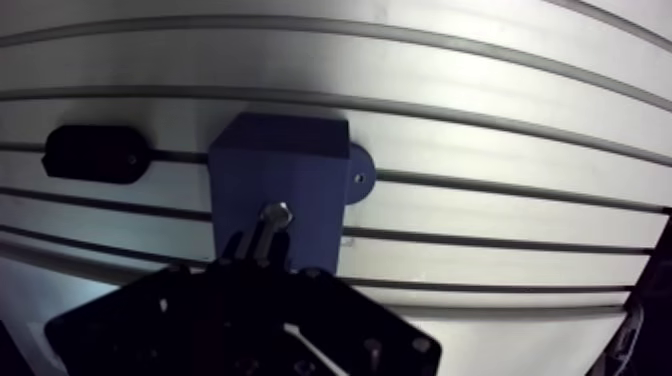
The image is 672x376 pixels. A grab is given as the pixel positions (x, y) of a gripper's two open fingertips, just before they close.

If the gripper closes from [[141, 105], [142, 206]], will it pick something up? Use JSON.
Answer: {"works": false, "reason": "slips"}

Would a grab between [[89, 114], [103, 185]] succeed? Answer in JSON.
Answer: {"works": true}

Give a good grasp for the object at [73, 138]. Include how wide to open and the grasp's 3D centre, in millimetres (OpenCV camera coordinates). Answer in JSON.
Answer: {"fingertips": [[91, 112], [100, 187]], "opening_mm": 65, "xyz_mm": [-190, -38, 265]}

